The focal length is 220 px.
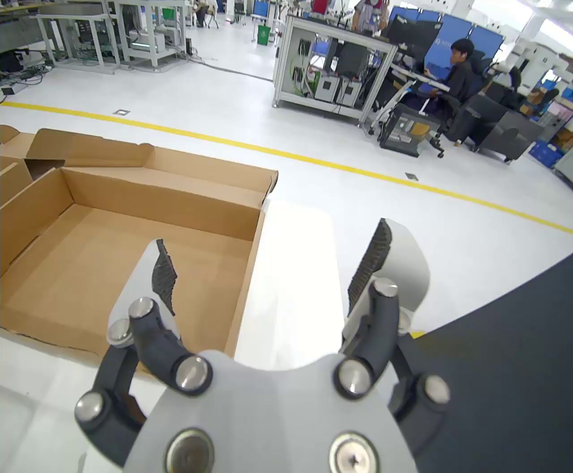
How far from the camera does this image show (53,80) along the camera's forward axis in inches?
95.33

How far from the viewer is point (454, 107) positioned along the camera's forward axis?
2554mm

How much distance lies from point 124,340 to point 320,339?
246mm

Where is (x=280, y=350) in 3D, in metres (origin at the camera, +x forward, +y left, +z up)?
(0.256, -0.004, -0.144)

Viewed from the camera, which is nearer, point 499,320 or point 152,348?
point 152,348

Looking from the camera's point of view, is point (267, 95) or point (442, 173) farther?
point (267, 95)

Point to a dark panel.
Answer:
(493, 359)

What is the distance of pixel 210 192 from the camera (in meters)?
0.360

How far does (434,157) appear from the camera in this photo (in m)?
2.910

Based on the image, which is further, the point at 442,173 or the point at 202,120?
the point at 442,173

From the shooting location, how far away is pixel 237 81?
3447 mm

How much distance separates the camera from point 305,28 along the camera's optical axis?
7.334ft

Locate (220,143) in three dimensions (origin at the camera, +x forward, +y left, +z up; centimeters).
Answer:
(204.0, 54.2, 81.7)

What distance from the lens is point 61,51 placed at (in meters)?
2.985

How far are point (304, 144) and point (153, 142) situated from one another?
1.475 metres

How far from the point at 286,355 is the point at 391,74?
3501mm

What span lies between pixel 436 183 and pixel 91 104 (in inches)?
150.31

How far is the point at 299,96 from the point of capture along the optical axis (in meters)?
2.828
